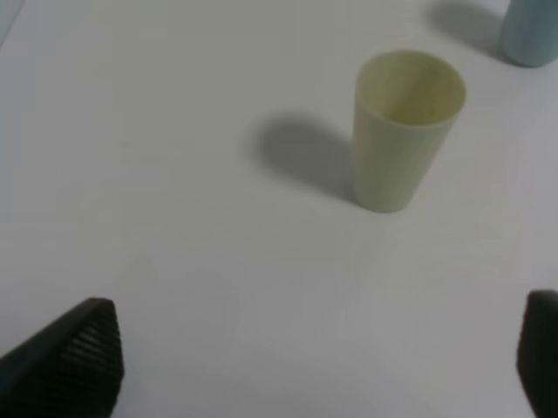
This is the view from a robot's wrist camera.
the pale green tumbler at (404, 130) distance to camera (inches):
11.5
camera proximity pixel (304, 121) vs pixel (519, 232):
pixel (519, 232)
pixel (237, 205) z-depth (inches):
14.7
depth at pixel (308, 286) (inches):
13.2
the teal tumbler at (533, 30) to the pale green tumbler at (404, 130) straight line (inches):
9.4
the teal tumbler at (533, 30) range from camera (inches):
17.7
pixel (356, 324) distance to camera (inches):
12.6
